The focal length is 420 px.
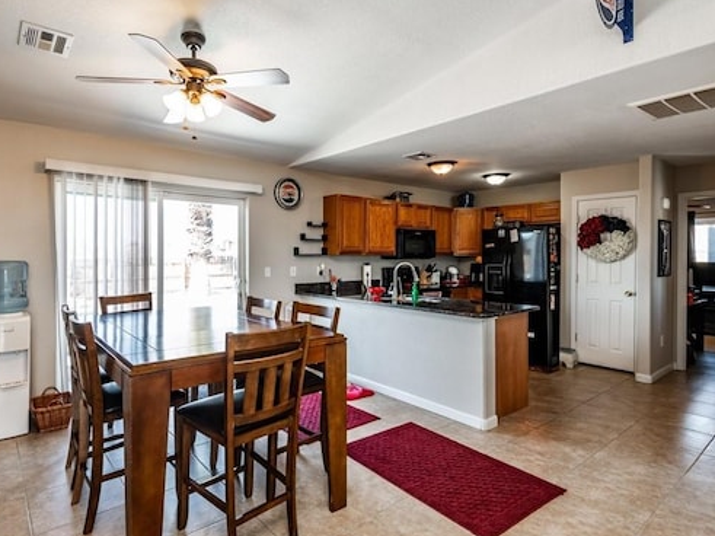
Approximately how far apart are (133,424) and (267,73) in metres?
1.65

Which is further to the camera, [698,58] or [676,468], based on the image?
[676,468]

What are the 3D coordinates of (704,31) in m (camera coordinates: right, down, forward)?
(1.62, -1.11, 2.11)

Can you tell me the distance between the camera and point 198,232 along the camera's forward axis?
4.35 m

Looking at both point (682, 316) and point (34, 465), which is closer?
point (34, 465)

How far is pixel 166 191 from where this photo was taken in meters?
4.10

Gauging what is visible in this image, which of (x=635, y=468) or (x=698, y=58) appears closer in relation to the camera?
(x=698, y=58)

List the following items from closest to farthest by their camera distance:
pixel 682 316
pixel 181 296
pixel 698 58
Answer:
pixel 698 58, pixel 181 296, pixel 682 316

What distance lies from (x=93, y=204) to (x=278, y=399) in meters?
2.77

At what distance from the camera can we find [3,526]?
76.7 inches

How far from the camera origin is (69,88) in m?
2.78

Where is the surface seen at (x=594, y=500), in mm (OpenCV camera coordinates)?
(1280, 1263, 2361)

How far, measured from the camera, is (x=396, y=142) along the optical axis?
379cm

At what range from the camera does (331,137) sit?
166 inches

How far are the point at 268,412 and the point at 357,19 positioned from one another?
217 cm

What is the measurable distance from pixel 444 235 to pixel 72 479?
5342mm

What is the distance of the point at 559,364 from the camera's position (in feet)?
17.3

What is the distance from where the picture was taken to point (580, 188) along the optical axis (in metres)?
5.34

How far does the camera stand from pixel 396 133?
3.61 metres

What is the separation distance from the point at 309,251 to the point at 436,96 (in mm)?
2535

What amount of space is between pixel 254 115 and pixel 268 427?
175 centimetres

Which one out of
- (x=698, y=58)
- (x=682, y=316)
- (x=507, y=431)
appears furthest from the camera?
(x=682, y=316)

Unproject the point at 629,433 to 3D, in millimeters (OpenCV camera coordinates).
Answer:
(2023, 1238, 3275)
